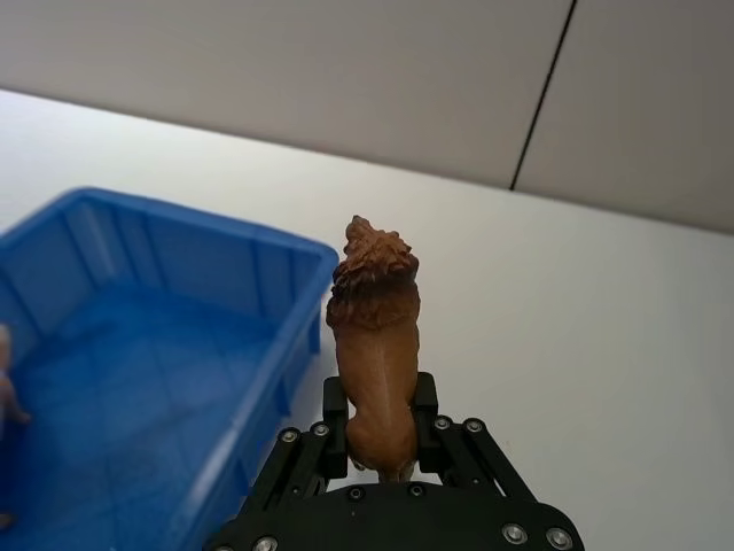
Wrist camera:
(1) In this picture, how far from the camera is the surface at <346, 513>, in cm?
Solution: 10.6 cm
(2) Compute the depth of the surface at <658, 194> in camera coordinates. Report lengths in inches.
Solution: 17.1 in
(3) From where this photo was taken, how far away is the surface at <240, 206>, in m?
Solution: 0.408 m
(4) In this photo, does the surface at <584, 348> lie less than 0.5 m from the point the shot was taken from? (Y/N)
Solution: Y
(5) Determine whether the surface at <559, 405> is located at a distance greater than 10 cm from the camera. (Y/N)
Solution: Y
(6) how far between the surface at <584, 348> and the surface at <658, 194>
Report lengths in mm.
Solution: 224 mm
